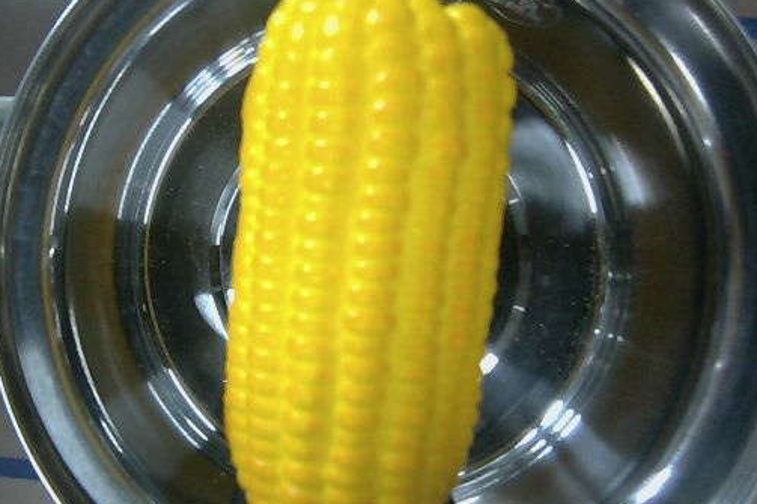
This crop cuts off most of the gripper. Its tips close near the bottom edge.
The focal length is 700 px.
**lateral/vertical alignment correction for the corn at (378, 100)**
0.5 cm to the right, 8.7 cm up.

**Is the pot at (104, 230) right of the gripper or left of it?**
Left.

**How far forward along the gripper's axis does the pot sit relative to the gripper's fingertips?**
9.4 cm.

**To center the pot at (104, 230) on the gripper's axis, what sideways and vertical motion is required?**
7.6 cm to the left, 5.5 cm up.

